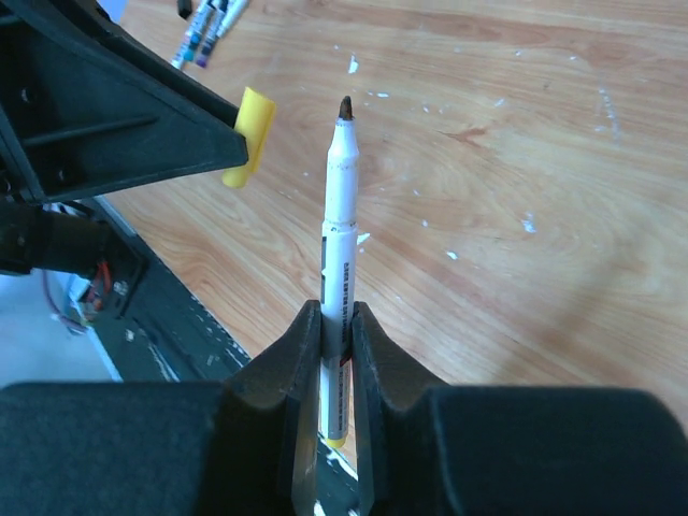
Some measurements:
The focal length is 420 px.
proximity winner pixel (65, 243) vs pixel (512, 315): pixel (512, 315)
camera range to pixel (184, 288): 0.377 m
sensor-to-pixel (81, 353) distance: 0.465 m
pixel (290, 331) to pixel (223, 168) straight line: 0.085 m
nearer of pixel (602, 412) and pixel (290, 331): pixel (602, 412)
est. distance pixel (602, 412) to pixel (512, 315): 0.189 m
pixel (223, 168) depth estimate: 0.168 m
